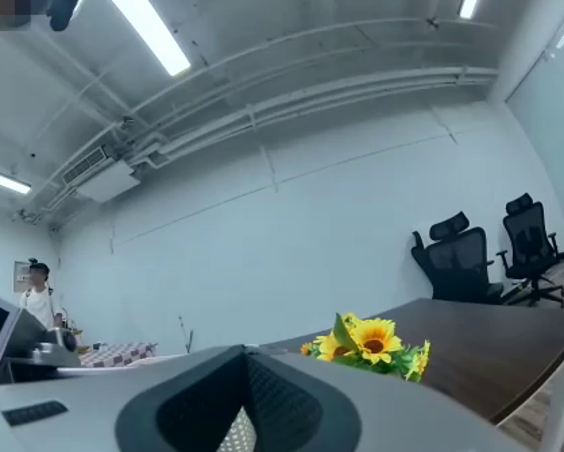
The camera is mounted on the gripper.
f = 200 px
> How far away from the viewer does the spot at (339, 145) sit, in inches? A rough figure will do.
Around 90 in.
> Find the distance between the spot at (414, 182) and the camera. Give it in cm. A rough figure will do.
About 205 cm.
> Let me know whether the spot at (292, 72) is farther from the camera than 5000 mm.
no
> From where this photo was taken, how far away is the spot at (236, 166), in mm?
That's 2360 mm.
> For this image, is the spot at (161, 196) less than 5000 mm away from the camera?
yes
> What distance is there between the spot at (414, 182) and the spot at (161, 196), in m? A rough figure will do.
I get 3.05 m.
